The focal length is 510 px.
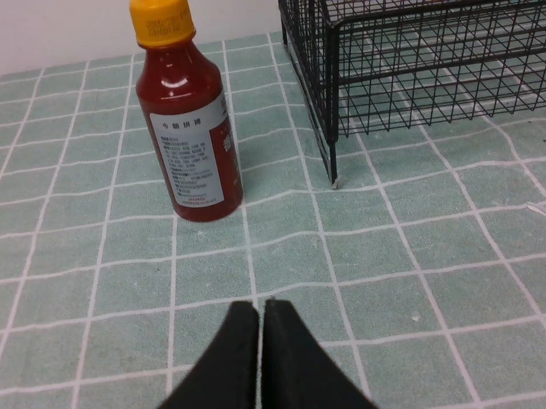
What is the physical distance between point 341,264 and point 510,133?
177 millimetres

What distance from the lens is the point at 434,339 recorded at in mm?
262

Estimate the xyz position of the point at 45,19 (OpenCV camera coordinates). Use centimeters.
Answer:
(-22.9, -18.7, 51.2)

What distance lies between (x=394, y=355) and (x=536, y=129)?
224 mm

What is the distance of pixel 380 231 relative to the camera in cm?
32.1

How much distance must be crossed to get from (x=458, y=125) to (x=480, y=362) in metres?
0.203

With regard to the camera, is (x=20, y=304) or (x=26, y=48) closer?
(x=20, y=304)

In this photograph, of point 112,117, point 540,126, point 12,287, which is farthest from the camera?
point 112,117

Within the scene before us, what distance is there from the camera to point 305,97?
0.446 metres

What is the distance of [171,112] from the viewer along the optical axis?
0.917 feet

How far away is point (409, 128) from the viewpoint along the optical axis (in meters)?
0.398

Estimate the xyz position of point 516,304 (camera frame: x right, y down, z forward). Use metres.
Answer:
(0.126, 0.052, 0.274)

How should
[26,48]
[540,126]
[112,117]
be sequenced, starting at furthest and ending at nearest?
[26,48] > [112,117] > [540,126]

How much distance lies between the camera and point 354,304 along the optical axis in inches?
11.06

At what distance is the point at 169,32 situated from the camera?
0.259 metres

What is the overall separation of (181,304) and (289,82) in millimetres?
255

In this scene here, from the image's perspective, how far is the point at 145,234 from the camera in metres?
0.337

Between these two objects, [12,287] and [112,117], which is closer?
[12,287]

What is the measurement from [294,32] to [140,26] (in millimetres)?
208

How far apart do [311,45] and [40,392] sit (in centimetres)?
26.6

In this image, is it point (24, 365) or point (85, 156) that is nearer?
point (24, 365)

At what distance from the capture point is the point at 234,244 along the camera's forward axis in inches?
12.73

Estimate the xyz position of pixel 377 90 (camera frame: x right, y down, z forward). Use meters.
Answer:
(0.089, -0.097, 0.442)
